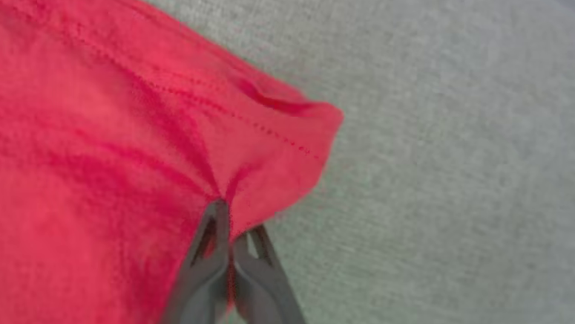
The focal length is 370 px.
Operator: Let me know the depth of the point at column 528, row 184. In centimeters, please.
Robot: 13.4 cm.
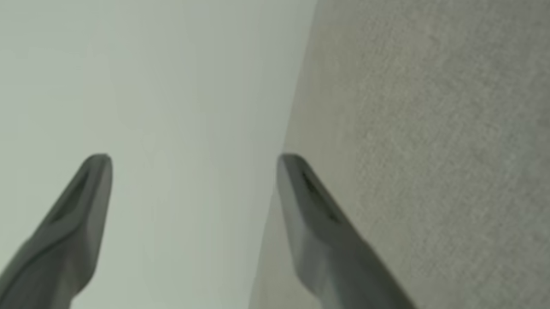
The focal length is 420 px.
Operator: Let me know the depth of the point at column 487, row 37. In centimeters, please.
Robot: 19.5 cm.
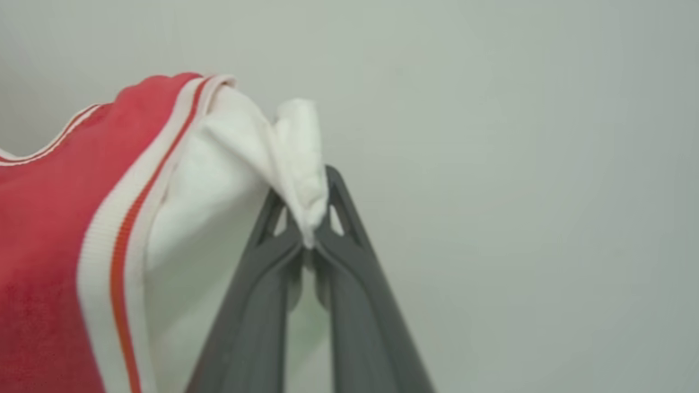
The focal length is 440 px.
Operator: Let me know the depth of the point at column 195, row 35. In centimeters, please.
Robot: 27.3 cm.
